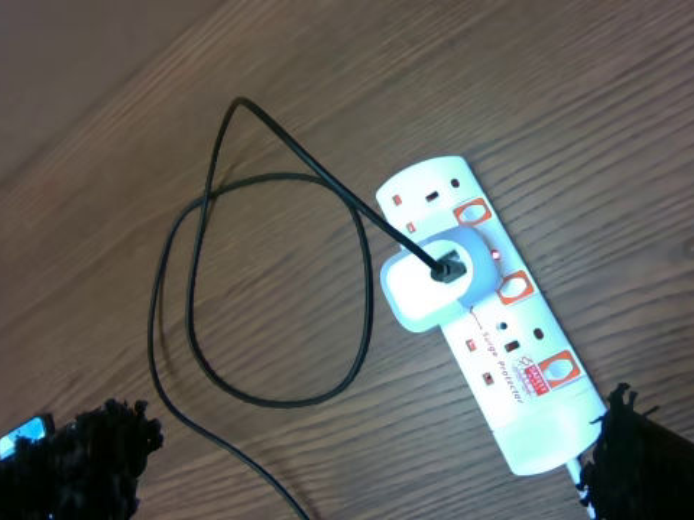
deeper of the spot at 472,146 and the spot at 444,269 - the spot at 472,146
camera depth of the spot at 71,273 - 49.5cm
sensor-to-spot at 441,96 distance - 34.3cm
